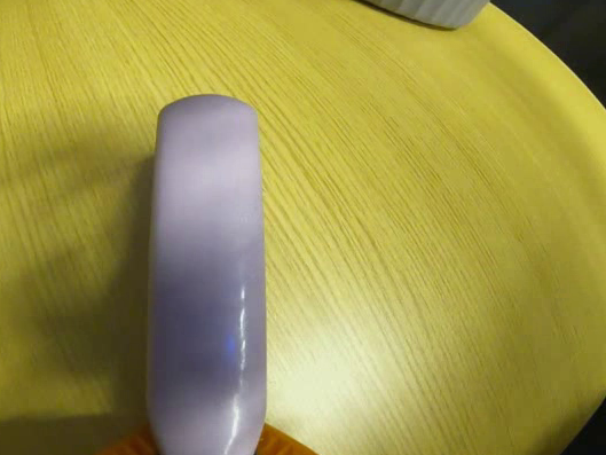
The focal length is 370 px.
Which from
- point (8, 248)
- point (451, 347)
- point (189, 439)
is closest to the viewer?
point (189, 439)

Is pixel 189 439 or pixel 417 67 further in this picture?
pixel 417 67

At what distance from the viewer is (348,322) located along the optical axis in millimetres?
157

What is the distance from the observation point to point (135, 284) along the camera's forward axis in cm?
13.3

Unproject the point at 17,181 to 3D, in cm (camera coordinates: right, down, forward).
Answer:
(-12.8, -2.8, 13.0)

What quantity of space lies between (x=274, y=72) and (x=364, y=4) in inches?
6.74

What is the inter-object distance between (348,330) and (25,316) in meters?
0.14

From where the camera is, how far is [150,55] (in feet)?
0.59

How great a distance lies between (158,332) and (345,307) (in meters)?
0.09

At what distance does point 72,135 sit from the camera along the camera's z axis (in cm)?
14.6

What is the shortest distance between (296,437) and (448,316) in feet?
0.33

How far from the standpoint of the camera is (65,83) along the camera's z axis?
0.512ft

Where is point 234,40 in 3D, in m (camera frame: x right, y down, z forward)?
(-0.034, -0.135, 0.203)

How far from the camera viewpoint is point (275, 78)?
7.82 inches

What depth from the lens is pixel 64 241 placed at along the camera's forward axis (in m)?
0.13

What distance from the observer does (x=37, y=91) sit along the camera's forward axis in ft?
0.49

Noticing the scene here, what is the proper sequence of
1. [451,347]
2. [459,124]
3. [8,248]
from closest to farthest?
[8,248], [451,347], [459,124]

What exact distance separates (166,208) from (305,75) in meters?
0.15

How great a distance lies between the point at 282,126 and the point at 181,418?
0.16 m

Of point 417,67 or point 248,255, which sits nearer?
point 248,255

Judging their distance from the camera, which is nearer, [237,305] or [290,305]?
[237,305]

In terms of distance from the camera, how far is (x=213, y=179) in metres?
0.11

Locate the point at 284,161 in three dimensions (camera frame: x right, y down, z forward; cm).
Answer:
(-0.8, -3.7, 17.7)
